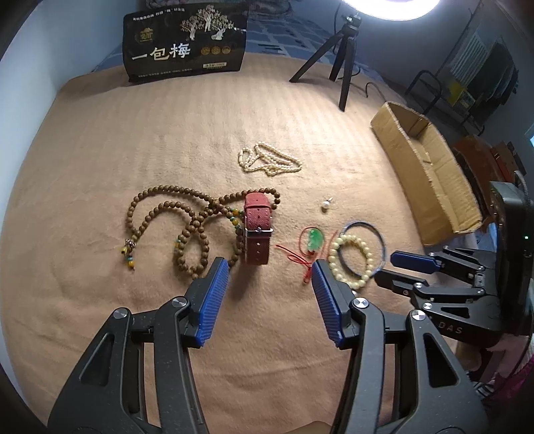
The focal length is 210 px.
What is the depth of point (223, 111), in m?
0.28
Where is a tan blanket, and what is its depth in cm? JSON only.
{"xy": [269, 371], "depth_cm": 14.8}
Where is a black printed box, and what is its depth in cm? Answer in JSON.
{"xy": [186, 53], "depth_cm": 27.5}
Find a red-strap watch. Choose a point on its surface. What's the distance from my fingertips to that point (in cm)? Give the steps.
Where the fingertips would meet: at (267, 264), depth: about 13.1 cm
Red-strap watch: at (258, 229), depth: about 15.3 cm
Ahead = object depth - fingertip depth = 15.3 - 13.1 = 2.2 cm
Right of the fingertips: about -0.6 cm
Down from the fingertips: about -2.0 cm
Straight-line distance = sqrt(ahead^2 + right^2 + down^2) = sqrt(2.2^2 + (-0.6)^2 + (-2.0)^2) = 3.0 cm
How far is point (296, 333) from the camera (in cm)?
16.9
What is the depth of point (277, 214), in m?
0.22
